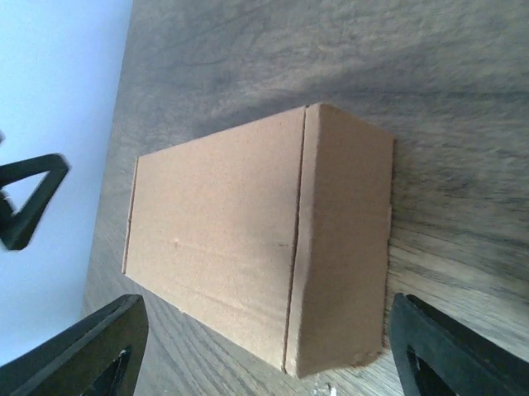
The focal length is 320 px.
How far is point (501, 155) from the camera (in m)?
0.108
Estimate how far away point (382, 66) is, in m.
0.147
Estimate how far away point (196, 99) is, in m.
0.294
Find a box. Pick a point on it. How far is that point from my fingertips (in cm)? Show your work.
Where the fingertips would meet: pixel (268, 314), depth ≈ 9.5 cm
Box: pixel (259, 219), depth ≈ 12.1 cm
Forward = object depth - fingertip depth = 12.1 - 9.5 = 2.6 cm
Right of the fingertips ≈ -0.3 cm
Down from the fingertips ≈ -2.7 cm
Total distance = √(forward² + right² + down²) = √(2.6² + (-0.3)² + (-2.7)²) = 3.8 cm
